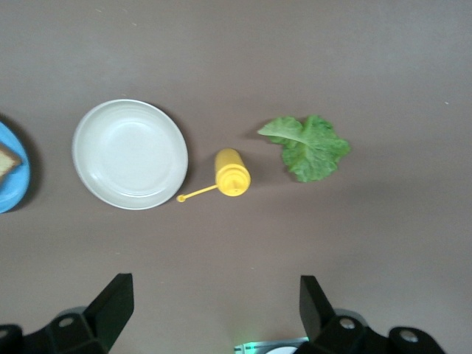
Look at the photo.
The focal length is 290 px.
left-right and up-down from the gripper axis to the yellow plastic squeeze bottle = 0.5 cm right; 3.9 cm up
offset from gripper axis to the lettuce = 15.1 cm right; 6.8 cm up
jaw tips to the lettuce forward along the gripper's axis = 36.0 cm
